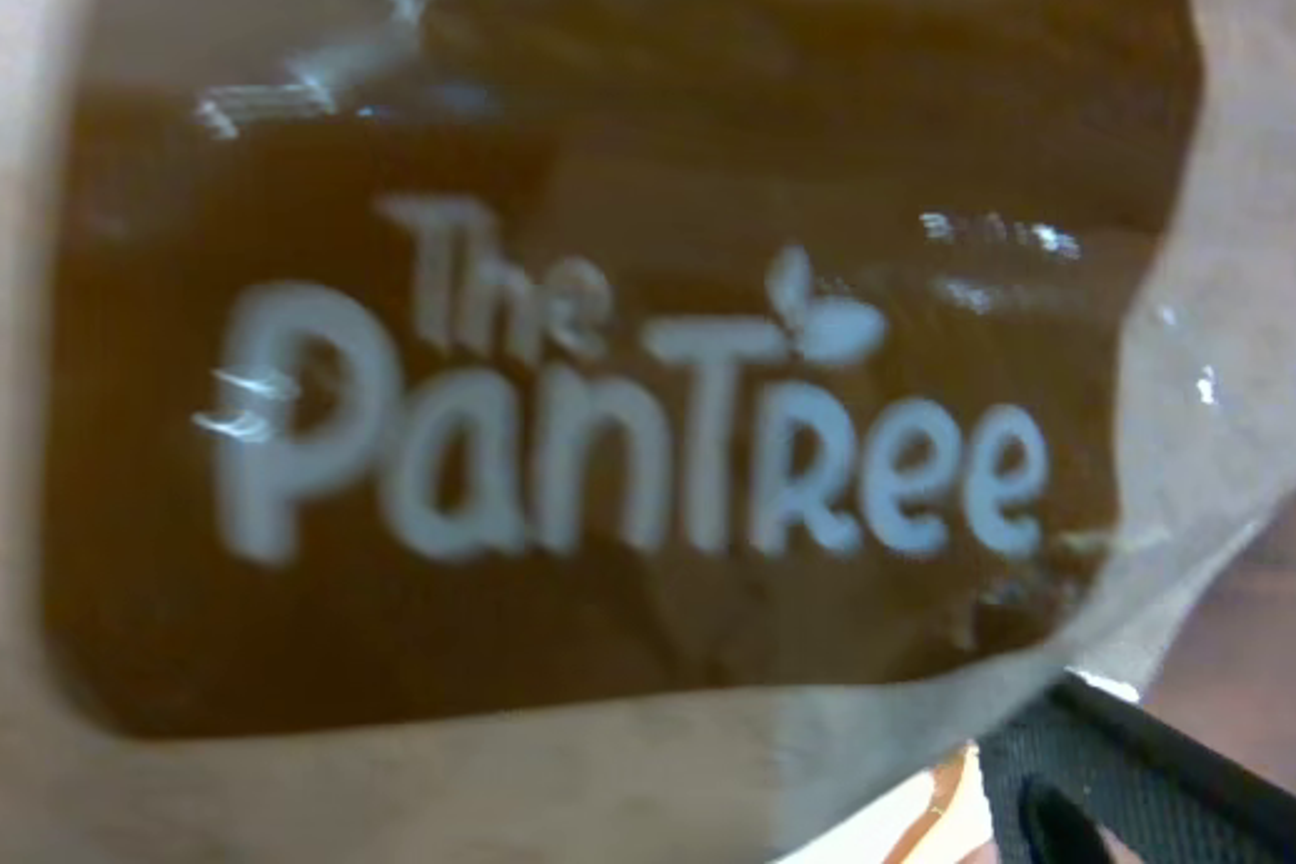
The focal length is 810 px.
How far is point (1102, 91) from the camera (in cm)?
5.0
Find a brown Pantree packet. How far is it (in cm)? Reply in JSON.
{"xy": [588, 323], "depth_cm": 4.5}
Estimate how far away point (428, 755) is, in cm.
4.4
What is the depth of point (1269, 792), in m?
0.061
